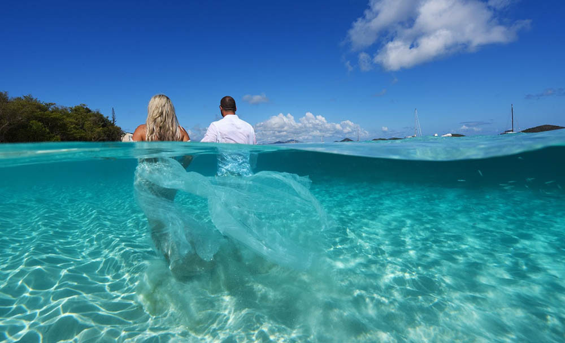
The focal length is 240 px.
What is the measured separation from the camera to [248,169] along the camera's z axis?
4863 mm

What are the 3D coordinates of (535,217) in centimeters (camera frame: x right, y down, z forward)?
(896, 162, 846)

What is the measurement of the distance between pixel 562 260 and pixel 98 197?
19671 mm

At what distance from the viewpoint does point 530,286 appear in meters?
4.17

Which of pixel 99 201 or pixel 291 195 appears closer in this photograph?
pixel 291 195

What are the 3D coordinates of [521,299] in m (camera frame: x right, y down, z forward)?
(3.81, 2.04, 3.81)

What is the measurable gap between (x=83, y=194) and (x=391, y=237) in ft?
62.1

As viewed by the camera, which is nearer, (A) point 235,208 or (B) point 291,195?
(A) point 235,208

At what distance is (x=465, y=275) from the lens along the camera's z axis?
449cm

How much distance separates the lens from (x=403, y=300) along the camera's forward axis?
378cm

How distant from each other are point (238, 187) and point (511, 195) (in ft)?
59.7

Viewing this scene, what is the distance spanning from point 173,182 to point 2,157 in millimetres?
9213

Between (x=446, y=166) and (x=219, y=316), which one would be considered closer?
(x=219, y=316)

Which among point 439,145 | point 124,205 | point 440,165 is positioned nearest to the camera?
point 439,145

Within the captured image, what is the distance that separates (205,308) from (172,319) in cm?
44

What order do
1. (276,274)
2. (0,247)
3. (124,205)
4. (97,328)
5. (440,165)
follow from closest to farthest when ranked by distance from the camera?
(97,328)
(276,274)
(0,247)
(124,205)
(440,165)

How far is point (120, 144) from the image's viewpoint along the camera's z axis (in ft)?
25.9

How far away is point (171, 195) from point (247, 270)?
191 cm

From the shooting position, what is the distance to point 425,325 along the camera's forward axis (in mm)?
3254

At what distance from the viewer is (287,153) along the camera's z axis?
14242 mm

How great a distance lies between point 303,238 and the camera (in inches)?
197

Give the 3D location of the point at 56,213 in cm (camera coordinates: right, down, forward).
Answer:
(-875, 164, 927)

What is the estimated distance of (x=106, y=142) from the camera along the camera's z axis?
802 centimetres
